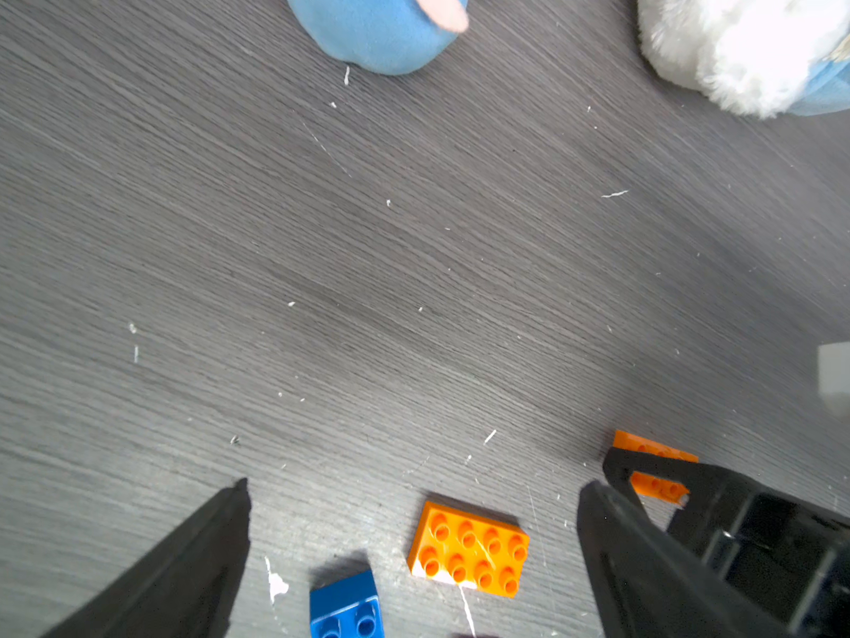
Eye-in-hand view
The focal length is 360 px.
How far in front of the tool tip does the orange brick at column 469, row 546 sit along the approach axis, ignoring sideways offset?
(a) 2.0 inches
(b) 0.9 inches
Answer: a
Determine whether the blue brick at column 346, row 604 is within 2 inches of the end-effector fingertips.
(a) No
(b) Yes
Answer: a
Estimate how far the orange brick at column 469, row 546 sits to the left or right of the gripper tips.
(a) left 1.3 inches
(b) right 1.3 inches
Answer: b
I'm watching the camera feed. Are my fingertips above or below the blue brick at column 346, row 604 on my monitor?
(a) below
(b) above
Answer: b
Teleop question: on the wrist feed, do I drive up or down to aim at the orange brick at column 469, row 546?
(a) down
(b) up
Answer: a
